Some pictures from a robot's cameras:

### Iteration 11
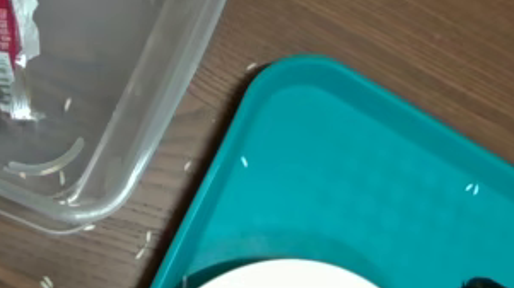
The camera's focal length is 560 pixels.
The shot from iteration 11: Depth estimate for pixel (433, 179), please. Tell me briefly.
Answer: The depth at pixel (433, 179) is 364 millimeters.
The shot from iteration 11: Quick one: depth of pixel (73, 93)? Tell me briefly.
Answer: Pixel (73, 93) has a depth from the camera of 283 millimeters.

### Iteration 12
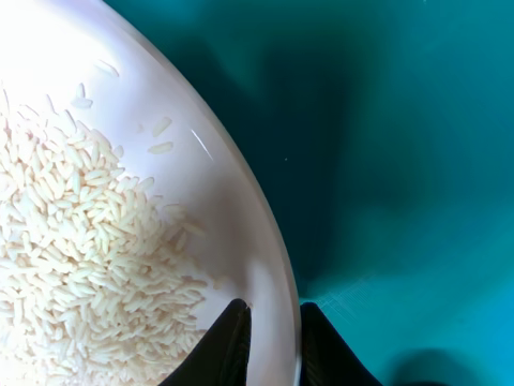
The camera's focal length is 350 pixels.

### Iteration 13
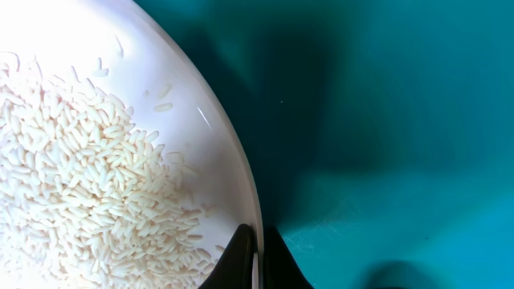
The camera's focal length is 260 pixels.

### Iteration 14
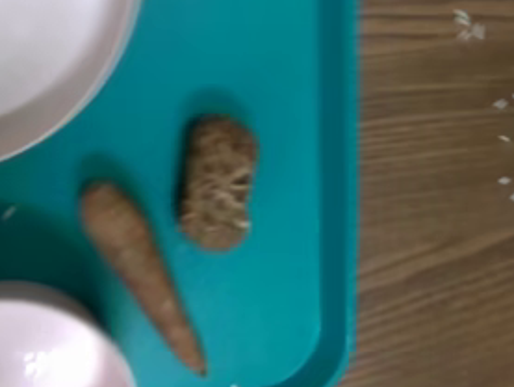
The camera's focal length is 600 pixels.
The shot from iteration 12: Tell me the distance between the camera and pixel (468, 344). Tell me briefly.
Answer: The camera's distance to pixel (468, 344) comes out to 103 millimeters.

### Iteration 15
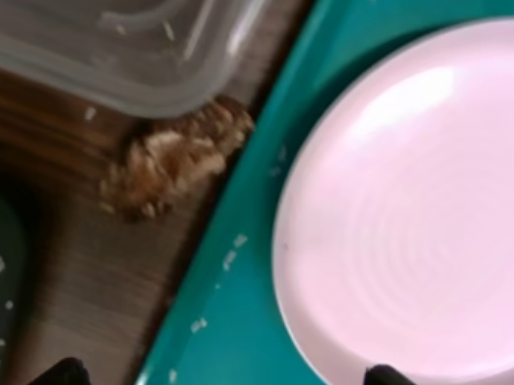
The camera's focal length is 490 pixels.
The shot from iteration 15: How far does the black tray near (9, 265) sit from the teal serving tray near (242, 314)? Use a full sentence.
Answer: From the teal serving tray near (242, 314) to the black tray near (9, 265) it is 111 millimeters.
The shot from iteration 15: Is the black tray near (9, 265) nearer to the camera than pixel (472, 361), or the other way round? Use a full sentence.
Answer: Pixel (472, 361) and the black tray near (9, 265) differ in depth, and the closer of them is the black tray near (9, 265).
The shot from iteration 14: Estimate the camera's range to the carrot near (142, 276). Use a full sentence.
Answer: Relative to the camera, the carrot near (142, 276) sits at a depth of 286 millimeters.
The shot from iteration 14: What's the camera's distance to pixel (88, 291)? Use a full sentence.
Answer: The estimated depth of pixel (88, 291) from the camera is 305 millimeters.
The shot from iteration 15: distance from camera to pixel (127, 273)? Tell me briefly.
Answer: Pixel (127, 273) appears at a camera distance of 226 millimeters.
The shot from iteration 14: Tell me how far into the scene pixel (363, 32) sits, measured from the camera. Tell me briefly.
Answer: The depth of pixel (363, 32) is 310 millimeters.
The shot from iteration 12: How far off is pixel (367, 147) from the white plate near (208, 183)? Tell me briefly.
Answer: The white plate near (208, 183) and pixel (367, 147) are 42 millimeters apart.
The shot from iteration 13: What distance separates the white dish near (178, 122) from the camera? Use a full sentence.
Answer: The white dish near (178, 122) appears at a camera distance of 86 millimeters.
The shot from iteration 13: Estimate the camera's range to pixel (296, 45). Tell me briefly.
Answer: The z-distance from the camera to pixel (296, 45) is 76 millimeters.
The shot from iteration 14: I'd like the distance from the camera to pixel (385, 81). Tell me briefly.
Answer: The depth at pixel (385, 81) is 321 millimeters.
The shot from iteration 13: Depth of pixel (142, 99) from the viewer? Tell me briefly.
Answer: Pixel (142, 99) has a depth from the camera of 84 millimeters.
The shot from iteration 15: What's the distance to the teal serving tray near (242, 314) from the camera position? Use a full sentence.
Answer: The teal serving tray near (242, 314) sits 237 millimeters from the camera.
